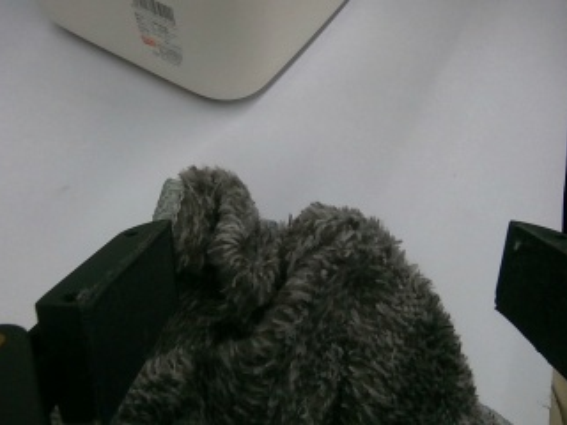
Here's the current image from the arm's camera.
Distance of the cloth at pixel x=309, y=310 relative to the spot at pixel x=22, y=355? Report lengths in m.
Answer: approximately 0.063 m
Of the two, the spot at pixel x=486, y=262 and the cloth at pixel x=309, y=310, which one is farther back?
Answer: the spot at pixel x=486, y=262
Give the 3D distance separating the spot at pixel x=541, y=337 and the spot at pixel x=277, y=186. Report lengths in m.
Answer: approximately 0.154 m
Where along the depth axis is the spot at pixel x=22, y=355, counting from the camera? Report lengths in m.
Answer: approximately 0.058 m
